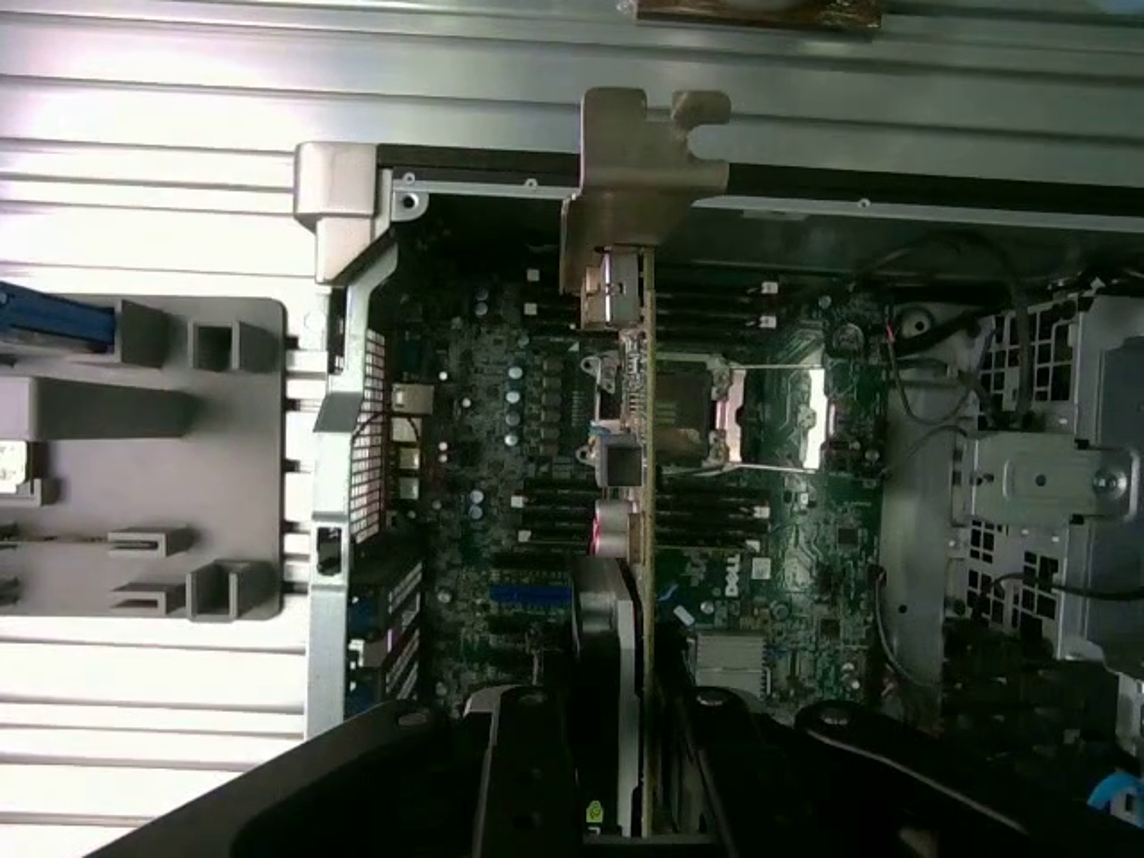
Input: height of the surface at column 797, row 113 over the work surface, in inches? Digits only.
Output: 0.0
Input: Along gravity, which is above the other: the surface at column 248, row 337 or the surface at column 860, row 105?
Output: surface at column 248, row 337
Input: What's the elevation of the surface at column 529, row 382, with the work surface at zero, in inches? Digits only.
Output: 1.0
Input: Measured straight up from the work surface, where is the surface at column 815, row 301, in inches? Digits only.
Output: 1.0
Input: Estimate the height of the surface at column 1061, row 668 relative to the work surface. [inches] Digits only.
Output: 4.1
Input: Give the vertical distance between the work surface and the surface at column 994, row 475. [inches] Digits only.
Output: 4.2
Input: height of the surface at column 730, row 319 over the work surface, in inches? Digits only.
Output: 1.1
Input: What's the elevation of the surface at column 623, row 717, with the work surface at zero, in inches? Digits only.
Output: 13.3
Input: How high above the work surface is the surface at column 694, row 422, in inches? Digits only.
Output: 1.1
